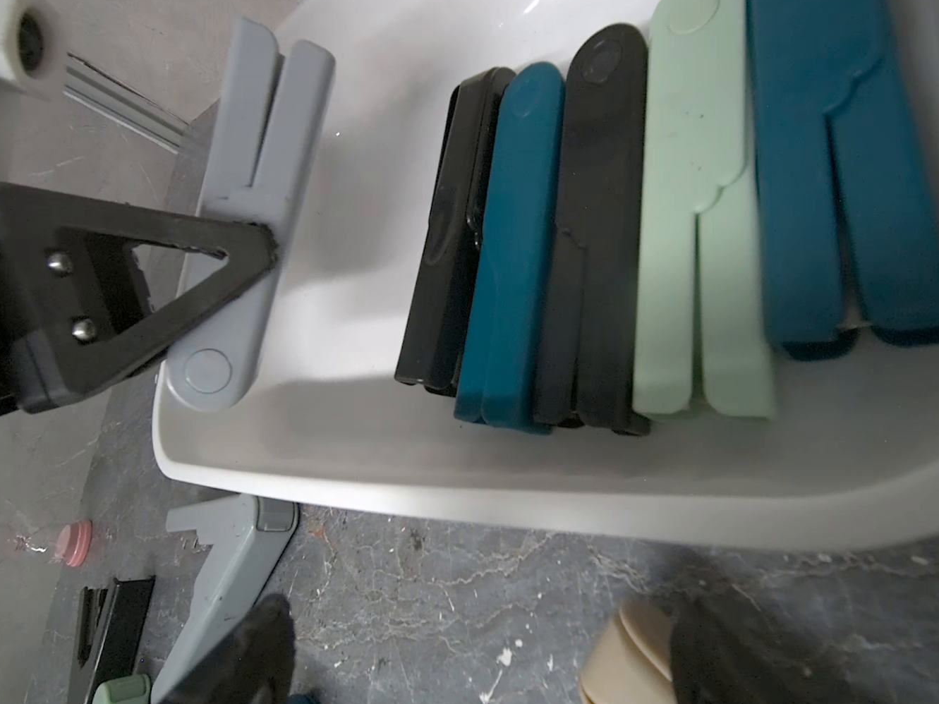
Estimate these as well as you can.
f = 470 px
how do i move the hand so it points straight at the black plier seen at (x=450, y=231), left/right and up/down
I need it in millimeters. Number only. Use signs: + is right and up.
(-17, 39)

Could you work out how far sideways the hand needs to shift to line up with the dark teal plier seen at (x=513, y=238), in millimeters? Number only. Positive means right.
9

Are the gripper fingertips closer than 300 mm to the mint green plier seen at (x=692, y=194)? (Y/N)
Y

To aim the TCP right at the beige plier seen at (x=626, y=670), is that up or down in the image?
down

Find how much the dark teal plier seen at (x=513, y=238) is above or below the end effector axis, per the wrist camera. I need it in millimeters. Number only. Use signs: + is up.
41

What forward advance puts the fingertips level with the black plier seen at (x=450, y=231), in millimeters? Number only.
137

